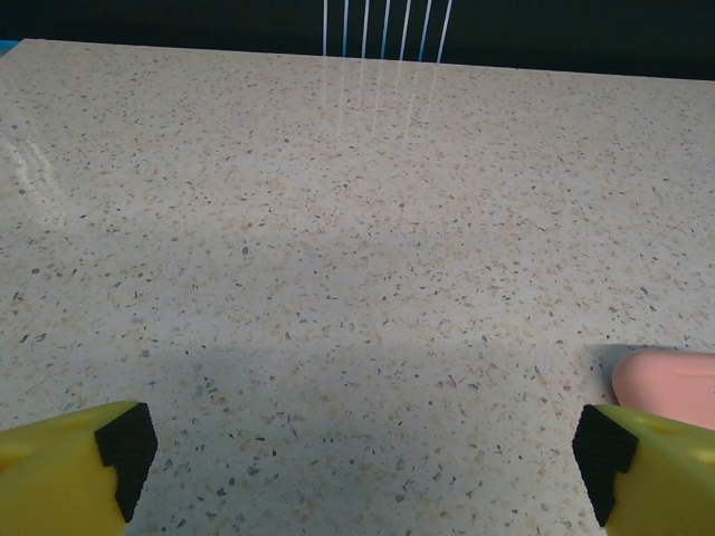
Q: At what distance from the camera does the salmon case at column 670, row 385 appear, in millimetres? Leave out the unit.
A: 169
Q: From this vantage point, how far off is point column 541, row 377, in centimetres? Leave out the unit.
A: 18.9
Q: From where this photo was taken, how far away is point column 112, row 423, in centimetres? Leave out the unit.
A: 7.9
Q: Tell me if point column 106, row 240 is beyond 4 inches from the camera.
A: yes
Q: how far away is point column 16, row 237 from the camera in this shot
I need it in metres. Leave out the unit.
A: 0.222
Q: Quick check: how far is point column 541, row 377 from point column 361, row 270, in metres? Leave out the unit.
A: 0.097
